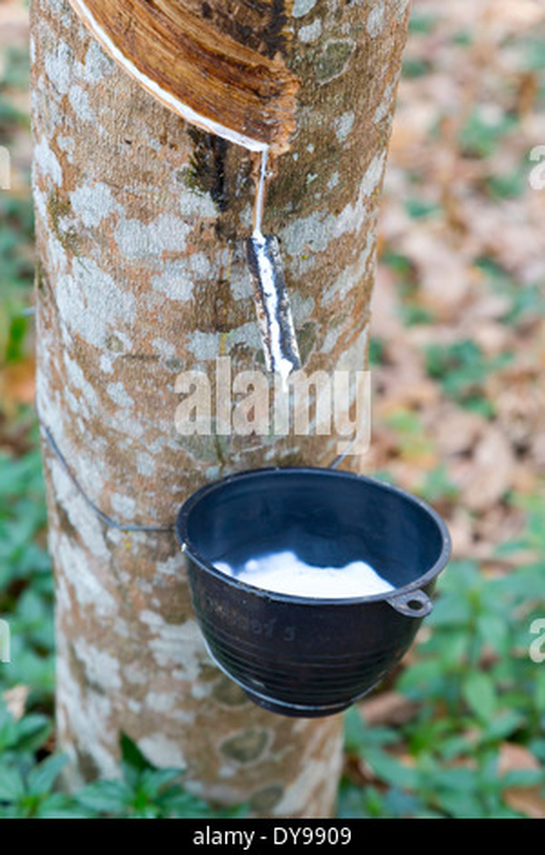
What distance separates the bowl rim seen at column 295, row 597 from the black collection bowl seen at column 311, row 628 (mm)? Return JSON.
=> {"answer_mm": 19}
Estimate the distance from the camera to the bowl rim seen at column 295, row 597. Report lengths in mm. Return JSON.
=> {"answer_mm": 640}
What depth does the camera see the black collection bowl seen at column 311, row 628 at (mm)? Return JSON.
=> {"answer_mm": 647}
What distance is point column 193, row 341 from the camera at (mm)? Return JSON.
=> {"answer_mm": 695}
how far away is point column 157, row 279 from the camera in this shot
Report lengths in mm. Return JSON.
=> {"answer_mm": 680}
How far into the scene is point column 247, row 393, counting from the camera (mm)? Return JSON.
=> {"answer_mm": 716}
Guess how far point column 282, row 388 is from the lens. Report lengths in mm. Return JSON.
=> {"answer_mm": 725}
